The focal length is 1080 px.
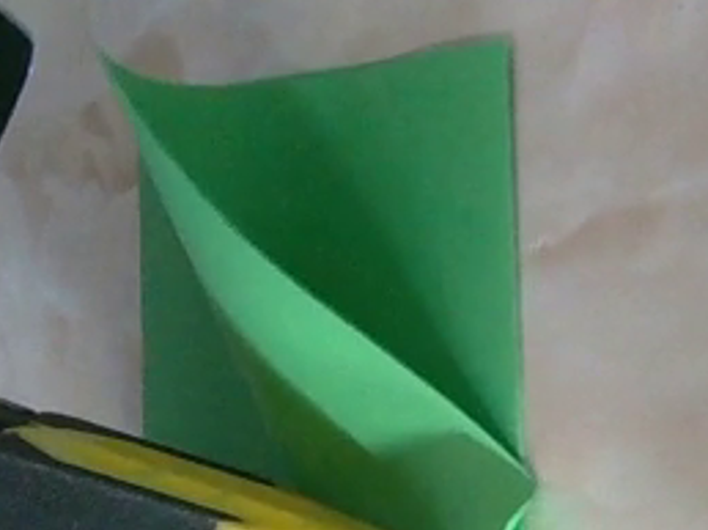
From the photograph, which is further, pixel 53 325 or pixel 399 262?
pixel 53 325

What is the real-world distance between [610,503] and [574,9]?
65mm

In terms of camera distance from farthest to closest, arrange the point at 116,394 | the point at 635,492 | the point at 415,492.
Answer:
1. the point at 116,394
2. the point at 415,492
3. the point at 635,492

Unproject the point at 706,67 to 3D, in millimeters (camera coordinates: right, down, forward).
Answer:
(42, -23, 125)

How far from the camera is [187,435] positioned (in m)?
0.214

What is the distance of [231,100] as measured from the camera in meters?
0.196

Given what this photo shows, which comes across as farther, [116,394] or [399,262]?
[116,394]

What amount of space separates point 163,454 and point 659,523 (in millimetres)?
83

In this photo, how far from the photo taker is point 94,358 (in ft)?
0.789

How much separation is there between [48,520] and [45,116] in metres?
0.132

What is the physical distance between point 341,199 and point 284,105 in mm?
21

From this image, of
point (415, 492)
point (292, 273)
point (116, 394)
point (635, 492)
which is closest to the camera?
point (635, 492)

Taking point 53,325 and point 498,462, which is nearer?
point 498,462

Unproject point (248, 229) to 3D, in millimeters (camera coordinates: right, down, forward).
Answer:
(-18, -6, 194)

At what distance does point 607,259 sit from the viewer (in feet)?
0.448

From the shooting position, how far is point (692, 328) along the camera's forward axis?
0.127 meters

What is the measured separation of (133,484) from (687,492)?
70 mm

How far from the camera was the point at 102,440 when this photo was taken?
0.171 metres

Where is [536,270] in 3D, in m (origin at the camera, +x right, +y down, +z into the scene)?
(0.025, 0.001, 0.146)

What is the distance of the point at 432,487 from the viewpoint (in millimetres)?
161

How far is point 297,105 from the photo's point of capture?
0.600ft

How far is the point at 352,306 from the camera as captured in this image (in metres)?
0.174

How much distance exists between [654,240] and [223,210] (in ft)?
0.297
